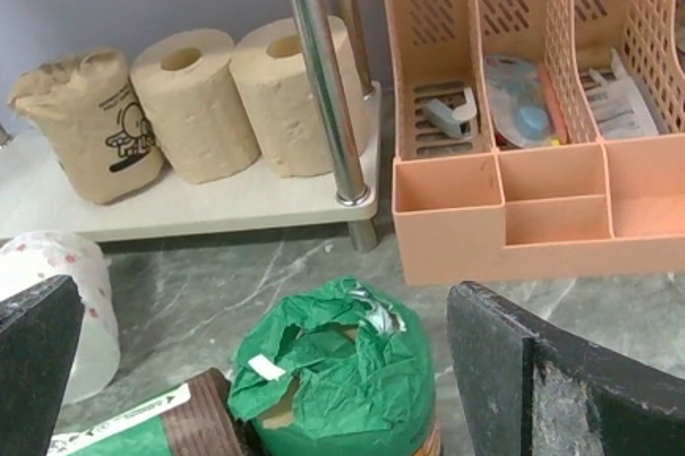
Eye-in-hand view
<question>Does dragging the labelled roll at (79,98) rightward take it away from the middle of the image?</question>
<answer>no</answer>
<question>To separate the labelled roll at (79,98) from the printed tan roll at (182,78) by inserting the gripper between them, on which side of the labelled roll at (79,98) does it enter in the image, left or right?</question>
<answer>right</answer>
